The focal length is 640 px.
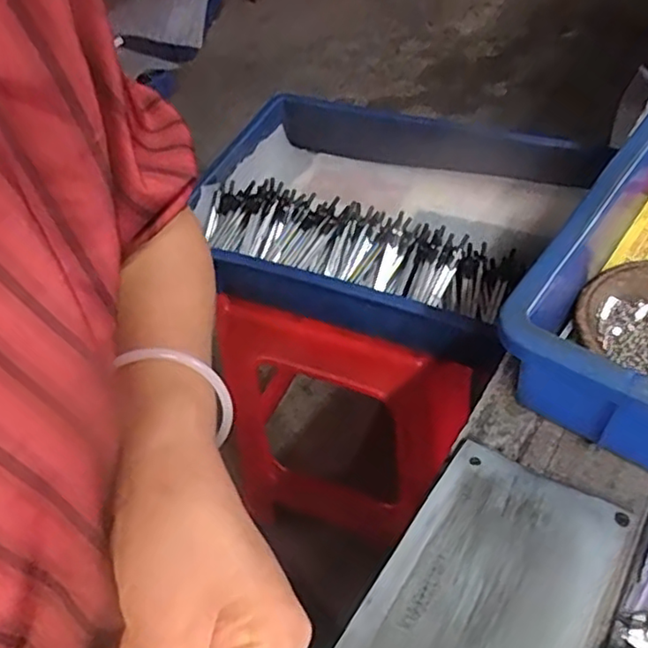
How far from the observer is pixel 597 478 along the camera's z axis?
342mm

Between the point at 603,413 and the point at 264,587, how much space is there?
18.6 cm

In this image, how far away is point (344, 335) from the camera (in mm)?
643

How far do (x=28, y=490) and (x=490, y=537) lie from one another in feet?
0.708

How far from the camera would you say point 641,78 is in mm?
1454

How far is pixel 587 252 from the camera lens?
1.407 ft

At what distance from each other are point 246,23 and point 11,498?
203.1cm

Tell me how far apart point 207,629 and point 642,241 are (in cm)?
37.6

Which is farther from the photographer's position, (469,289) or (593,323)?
(469,289)

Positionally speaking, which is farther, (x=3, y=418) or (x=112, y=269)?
(x=112, y=269)

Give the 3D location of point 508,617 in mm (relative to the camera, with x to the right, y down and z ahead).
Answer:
(86, 137, 293)

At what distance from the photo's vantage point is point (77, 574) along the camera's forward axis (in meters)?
0.243

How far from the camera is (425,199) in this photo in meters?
0.741

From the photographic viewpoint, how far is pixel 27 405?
210 millimetres

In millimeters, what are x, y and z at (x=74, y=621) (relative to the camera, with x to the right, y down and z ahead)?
(-98, 117, 252)

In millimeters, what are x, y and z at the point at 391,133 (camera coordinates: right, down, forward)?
(81, -226, 771)

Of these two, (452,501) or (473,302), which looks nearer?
(452,501)

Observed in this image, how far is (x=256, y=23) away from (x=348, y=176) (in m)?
1.430

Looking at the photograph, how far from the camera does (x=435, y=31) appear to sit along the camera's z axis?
1802 millimetres

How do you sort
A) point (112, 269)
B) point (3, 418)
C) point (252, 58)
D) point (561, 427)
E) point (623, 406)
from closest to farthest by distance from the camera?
point (3, 418), point (112, 269), point (623, 406), point (561, 427), point (252, 58)

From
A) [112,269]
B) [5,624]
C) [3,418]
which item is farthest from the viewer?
[112,269]

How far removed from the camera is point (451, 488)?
34.1 centimetres

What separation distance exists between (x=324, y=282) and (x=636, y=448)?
326 mm
